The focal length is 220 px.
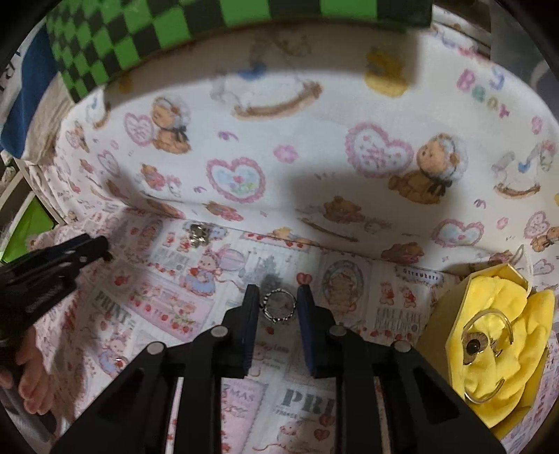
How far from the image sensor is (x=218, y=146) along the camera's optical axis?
0.10 metres

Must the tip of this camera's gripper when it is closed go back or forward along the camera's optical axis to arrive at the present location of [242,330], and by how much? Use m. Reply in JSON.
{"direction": "back", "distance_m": 0.050}

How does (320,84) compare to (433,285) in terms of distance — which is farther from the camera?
(433,285)

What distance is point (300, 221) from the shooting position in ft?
0.43

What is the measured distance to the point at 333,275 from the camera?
139 mm

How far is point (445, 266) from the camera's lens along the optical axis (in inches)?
4.66

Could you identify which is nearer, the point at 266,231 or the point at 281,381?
the point at 281,381

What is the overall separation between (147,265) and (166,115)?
0.12m

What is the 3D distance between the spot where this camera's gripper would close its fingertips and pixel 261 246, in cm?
4.3

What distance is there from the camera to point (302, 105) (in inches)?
2.81

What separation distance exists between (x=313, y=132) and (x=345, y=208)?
45 millimetres

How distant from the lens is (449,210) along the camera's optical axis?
83 millimetres

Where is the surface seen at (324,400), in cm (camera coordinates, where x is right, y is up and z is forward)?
(2.7, -9.3, 9.3)

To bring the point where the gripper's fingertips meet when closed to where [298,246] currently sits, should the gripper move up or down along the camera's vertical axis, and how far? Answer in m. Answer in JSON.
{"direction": "up", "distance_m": 0.029}

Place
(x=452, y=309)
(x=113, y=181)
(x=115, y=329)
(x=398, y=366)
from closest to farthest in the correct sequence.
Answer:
1. (x=398, y=366)
2. (x=452, y=309)
3. (x=115, y=329)
4. (x=113, y=181)

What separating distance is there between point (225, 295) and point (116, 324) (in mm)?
98

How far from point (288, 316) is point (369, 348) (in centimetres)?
6.4

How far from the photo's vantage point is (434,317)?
0.344ft

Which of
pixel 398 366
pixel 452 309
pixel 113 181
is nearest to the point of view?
pixel 398 366

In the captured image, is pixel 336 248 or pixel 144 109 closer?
pixel 144 109

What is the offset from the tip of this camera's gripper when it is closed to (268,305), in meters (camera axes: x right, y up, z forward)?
(-0.007, -0.008, 0.003)

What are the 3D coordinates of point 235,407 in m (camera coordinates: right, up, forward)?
(-0.025, -0.100, 0.094)

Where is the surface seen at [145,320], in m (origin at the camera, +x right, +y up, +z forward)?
(-0.097, -0.063, 0.127)

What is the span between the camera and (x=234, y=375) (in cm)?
6.3

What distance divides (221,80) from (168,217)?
0.494ft

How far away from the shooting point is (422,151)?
0.221 feet

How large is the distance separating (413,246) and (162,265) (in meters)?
0.18
